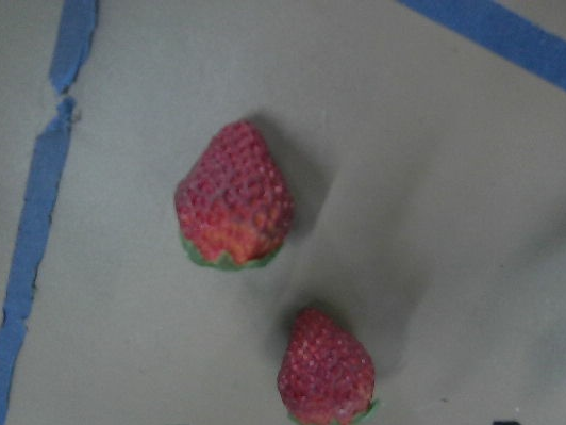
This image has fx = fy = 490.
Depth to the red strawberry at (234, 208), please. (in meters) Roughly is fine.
0.12 m.
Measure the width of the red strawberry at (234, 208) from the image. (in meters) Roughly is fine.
0.03 m.
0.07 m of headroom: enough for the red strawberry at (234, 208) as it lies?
Yes.
